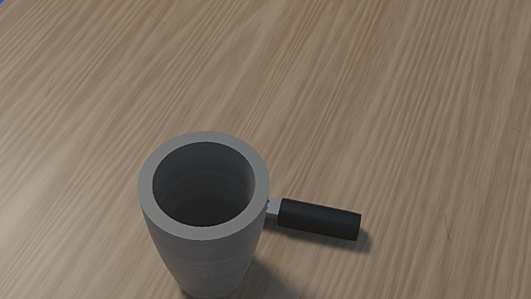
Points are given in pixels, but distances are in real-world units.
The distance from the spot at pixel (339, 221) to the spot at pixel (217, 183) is 6 cm.
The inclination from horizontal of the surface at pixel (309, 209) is 2 degrees.
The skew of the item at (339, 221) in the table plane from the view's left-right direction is 12 degrees.
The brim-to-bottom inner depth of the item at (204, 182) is 6 cm.
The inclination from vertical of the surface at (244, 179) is 3 degrees.
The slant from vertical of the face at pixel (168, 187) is 4 degrees.
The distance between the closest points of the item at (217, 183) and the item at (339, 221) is 1 cm.
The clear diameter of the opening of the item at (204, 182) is 4 cm.
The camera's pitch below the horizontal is 53 degrees.
